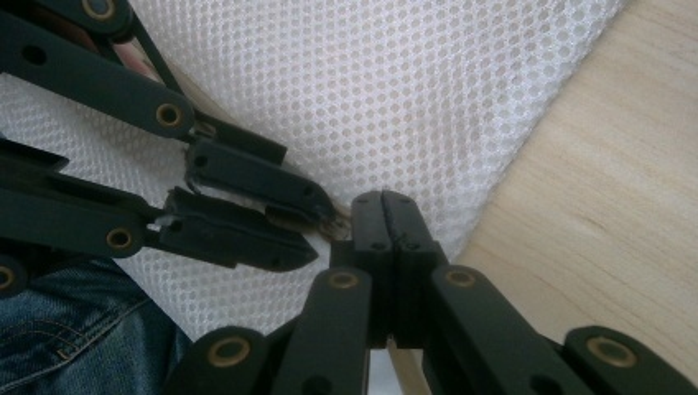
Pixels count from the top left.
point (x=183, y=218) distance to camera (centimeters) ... 8.4
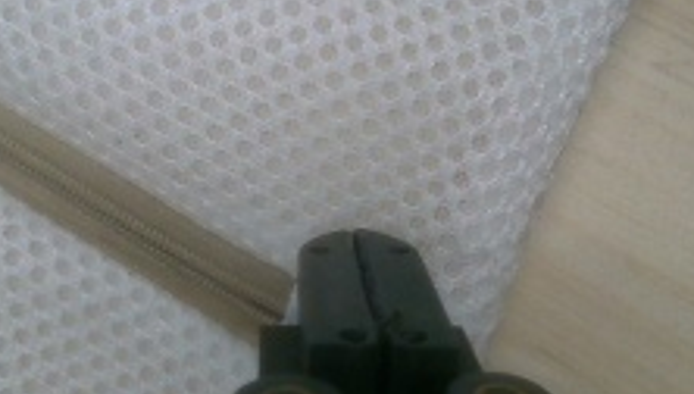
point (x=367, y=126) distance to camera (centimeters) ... 9.7
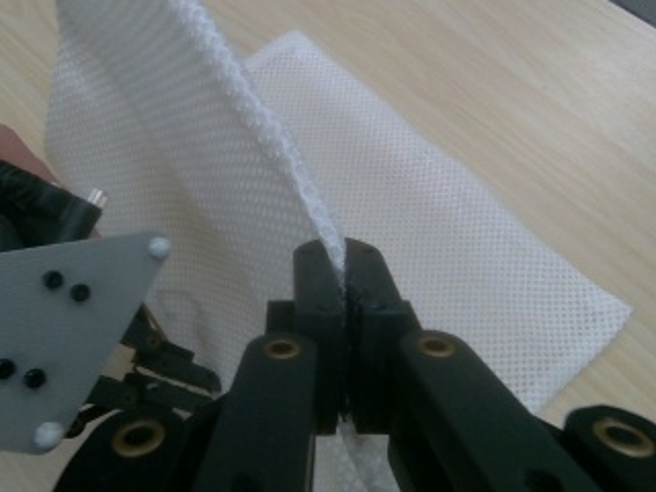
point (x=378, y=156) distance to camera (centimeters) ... 29.6
